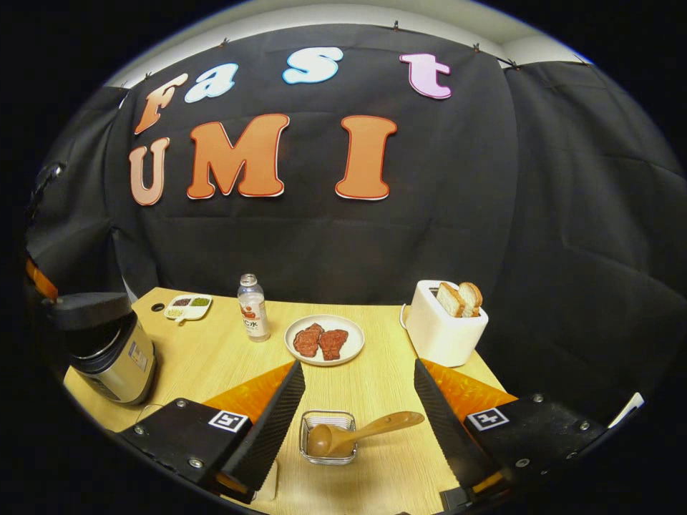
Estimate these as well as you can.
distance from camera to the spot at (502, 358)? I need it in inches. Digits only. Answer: 25
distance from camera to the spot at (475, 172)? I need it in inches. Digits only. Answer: 25
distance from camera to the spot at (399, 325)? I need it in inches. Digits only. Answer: 25
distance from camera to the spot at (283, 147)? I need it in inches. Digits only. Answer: 24
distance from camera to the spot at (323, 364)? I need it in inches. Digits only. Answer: 18
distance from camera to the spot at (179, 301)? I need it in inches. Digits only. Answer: 26
